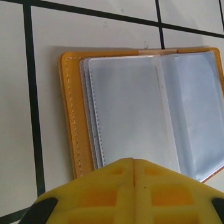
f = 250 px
Is the open orange-brown leather card holder @ (153, 112) leftward or rightward of the gripper? Return JSON.
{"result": "right"}

I need the approach-axis distance from the fingertips to the open orange-brown leather card holder @ (153, 112). Report lengths in mm. Return JSON.
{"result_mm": 64}

